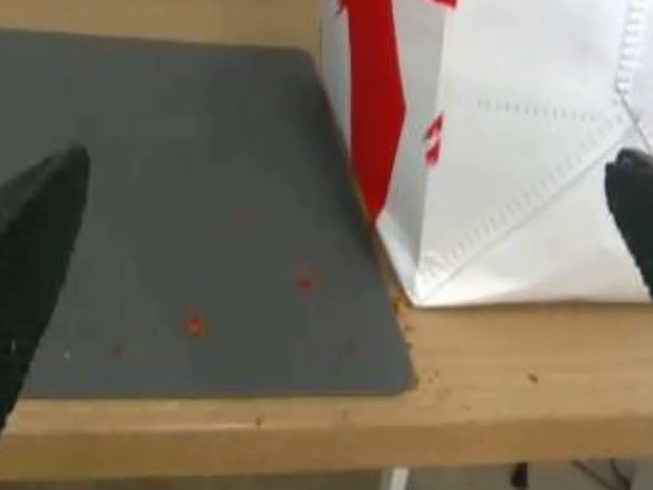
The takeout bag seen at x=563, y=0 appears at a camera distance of 0.286 m.
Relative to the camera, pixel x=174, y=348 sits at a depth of 0.301 m.
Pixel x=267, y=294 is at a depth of 0.339 m.
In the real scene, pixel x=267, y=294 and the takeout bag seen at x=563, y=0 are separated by 0.185 m, point to point.
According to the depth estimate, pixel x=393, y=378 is 0.306 m from the camera.
